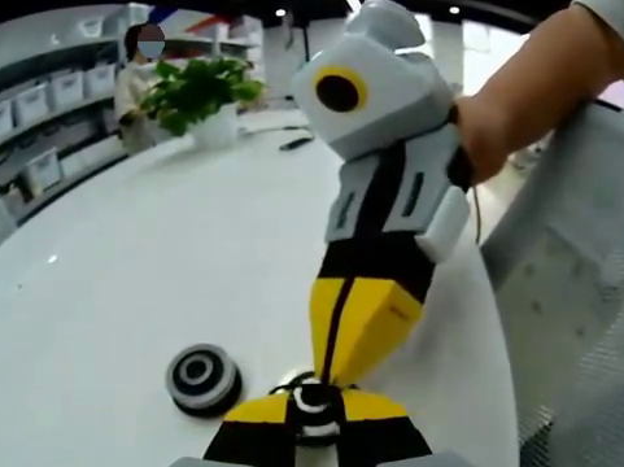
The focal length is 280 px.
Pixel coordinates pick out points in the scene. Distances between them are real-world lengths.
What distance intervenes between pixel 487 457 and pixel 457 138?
0.162 m

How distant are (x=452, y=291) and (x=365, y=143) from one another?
5.19 inches

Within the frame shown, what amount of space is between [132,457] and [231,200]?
33.2 cm

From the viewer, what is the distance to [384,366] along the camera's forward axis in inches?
5.69

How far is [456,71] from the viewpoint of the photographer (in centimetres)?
386.8

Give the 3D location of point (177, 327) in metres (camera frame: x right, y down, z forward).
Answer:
(-0.101, 0.068, 0.179)

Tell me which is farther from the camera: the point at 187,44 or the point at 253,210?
the point at 187,44

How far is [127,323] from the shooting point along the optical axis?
0.182 meters

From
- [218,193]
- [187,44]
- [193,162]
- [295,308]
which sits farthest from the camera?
[187,44]

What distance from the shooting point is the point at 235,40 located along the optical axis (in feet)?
10.215

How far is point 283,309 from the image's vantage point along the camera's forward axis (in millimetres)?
191

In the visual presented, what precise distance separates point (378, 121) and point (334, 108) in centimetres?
2.4

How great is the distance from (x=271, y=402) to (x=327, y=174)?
1.258ft

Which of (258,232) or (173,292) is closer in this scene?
(173,292)

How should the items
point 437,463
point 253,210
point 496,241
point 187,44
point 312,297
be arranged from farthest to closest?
point 187,44 > point 253,210 > point 496,241 > point 312,297 > point 437,463

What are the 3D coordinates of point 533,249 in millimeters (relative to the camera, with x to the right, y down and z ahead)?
(210, 8, 199)

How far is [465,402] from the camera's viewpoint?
0.376 ft

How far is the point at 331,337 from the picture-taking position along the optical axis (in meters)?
0.110

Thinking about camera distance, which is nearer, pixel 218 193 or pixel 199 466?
pixel 199 466

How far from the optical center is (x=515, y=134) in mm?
155

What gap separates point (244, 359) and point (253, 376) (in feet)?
0.048

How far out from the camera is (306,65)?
0.126 meters

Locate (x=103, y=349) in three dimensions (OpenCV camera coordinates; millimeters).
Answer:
(-166, 86, 157)
